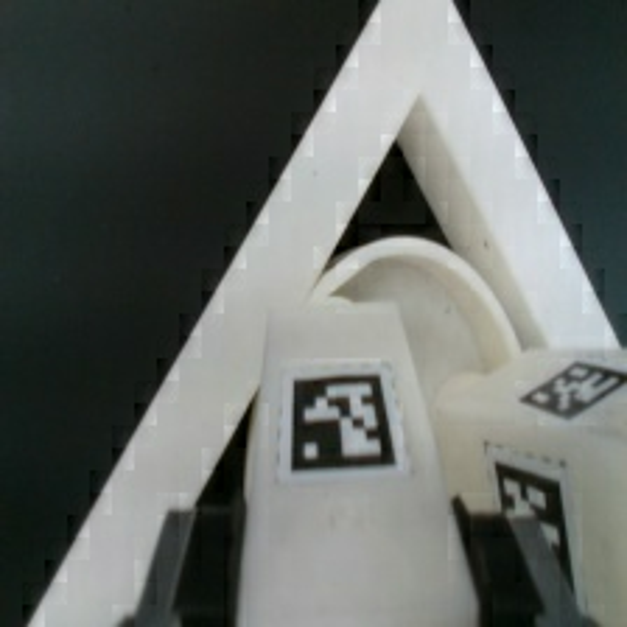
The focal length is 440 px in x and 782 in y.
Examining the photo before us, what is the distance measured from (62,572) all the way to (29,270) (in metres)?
0.059

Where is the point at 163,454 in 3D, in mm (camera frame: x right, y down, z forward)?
(-43, 23, 125)

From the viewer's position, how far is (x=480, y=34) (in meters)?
0.176

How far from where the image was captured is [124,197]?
15.0 centimetres

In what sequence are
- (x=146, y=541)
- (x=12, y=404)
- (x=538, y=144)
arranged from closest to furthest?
(x=146, y=541) < (x=12, y=404) < (x=538, y=144)

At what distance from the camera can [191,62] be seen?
0.154 m

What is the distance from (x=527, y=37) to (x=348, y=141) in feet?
0.310

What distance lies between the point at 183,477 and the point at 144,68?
0.080 meters

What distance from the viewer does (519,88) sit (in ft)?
0.590

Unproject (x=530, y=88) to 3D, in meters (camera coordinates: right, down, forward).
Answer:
(0.087, -0.051, 0.181)

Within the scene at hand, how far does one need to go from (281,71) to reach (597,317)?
0.121m

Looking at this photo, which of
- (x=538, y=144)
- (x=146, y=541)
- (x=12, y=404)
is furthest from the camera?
(x=538, y=144)

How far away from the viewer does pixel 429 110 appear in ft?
0.460

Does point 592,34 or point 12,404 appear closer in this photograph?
point 12,404

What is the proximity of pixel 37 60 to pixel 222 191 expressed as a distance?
0.206 ft

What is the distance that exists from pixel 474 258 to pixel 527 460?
5.8 centimetres

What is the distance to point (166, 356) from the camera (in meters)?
0.154

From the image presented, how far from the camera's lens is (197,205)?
15.5 centimetres

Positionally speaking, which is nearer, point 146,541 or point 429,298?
point 146,541

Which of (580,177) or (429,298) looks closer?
(429,298)

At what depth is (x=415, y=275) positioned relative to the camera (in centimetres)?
15.5

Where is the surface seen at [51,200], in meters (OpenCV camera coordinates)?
(-0.088, -0.020, 0.146)

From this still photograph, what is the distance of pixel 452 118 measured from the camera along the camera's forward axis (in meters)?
0.141
